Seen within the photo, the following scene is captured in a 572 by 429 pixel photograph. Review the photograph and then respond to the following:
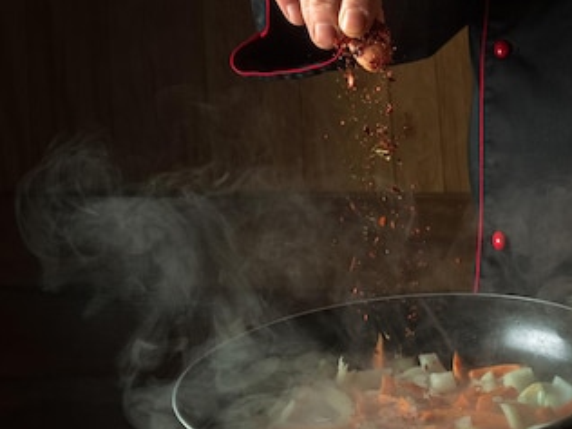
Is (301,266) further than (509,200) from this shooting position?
Yes

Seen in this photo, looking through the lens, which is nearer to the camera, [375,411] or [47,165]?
[375,411]

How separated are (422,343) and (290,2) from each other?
12.8 inches

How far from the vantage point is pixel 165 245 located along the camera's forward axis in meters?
1.86

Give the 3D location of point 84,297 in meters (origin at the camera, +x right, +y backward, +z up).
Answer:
(-0.31, -1.76, -0.13)

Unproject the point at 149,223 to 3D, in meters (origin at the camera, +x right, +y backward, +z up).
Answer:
(-0.21, -1.75, -0.01)

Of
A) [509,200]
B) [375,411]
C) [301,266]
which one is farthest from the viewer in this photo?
[301,266]

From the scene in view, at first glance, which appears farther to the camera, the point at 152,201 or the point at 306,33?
the point at 152,201

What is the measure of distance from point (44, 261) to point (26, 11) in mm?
388

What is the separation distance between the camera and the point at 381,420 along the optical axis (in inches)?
35.0

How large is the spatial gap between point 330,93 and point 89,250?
453 mm

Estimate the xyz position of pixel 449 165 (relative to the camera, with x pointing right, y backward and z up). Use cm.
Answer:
(26, -178, 8)

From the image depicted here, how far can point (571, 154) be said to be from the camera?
1.05m

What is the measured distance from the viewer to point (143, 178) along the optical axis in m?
1.81

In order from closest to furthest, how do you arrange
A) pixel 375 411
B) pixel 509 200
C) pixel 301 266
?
pixel 375 411, pixel 509 200, pixel 301 266

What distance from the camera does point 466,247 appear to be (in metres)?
1.72

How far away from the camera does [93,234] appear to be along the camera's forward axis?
1.85 metres

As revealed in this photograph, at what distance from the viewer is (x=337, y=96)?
179 centimetres

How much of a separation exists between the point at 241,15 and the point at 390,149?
667mm

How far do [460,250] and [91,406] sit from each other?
62 centimetres

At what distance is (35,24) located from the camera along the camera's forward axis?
1.80 m

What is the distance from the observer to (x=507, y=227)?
1104 millimetres

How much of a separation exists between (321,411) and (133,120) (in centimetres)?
97
